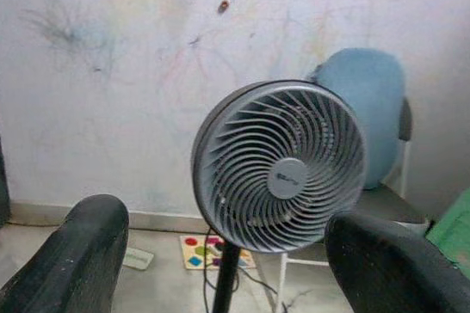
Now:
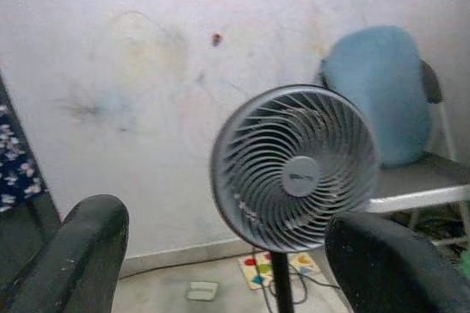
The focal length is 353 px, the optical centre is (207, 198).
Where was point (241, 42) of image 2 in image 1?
[246, 19]
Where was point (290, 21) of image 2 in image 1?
[300, 15]
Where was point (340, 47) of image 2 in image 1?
[339, 58]
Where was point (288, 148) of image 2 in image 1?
[284, 145]
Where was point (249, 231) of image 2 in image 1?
[219, 219]
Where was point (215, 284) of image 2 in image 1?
[151, 255]
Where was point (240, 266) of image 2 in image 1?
[180, 243]
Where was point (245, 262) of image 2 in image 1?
[186, 241]
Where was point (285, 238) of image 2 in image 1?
[252, 236]
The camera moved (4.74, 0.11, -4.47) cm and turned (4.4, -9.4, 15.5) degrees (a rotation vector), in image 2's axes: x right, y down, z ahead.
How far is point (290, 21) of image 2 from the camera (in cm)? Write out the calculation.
Match in image 1: (300, 15)
Lens distortion: small
Corrected for the turn = (300, 15) rotated by (-4.4, 9.4, -15.5) degrees = (309, 15)
Shift in x = 309 - 290 = 19 px
Pixels from centre = 309 - 207 = 102 px
Depth = (focal length * move right - pixels from centre * move ahead) / shift = (353 * 4.74 - 102 * (-4.47)) / 19 = (1673.22 - (-455.94)) / 19 = 2129.16 / 19 = 112.1 cm
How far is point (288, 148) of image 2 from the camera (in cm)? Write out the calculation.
Match in image 1: (284, 145)
Lens distortion: small
Corrected for the turn = (284, 145) rotated by (-4.4, 9.4, -15.5) degrees = (331, 143)
Shift in x = 331 - 288 = 43 px
Pixels from centre = 331 - 207 = 124 px
Depth = (focal length * move right - pixels from centre * move ahead) / shift = (353 * 4.74 - 124 * (-4.47)) / 43 = (1673.22 - (-554.28)) / 43 = 2227.5 / 43 = 51.8 cm
